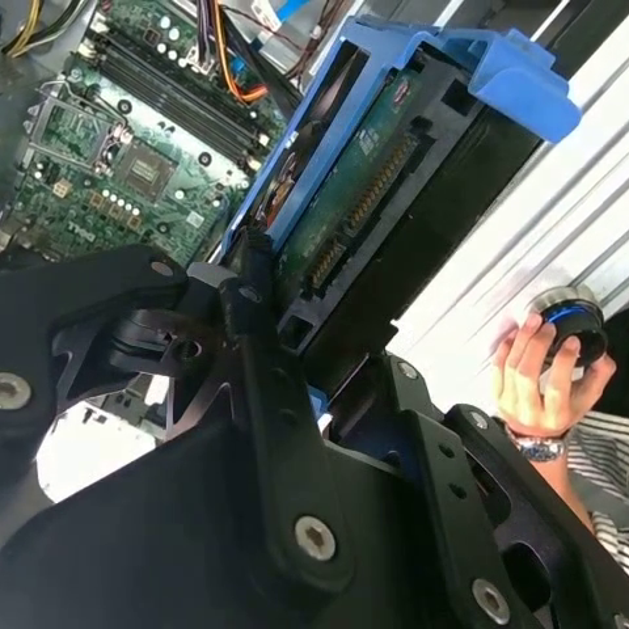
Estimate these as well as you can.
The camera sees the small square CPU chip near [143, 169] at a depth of 440 mm.
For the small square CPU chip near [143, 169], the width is 43 mm.
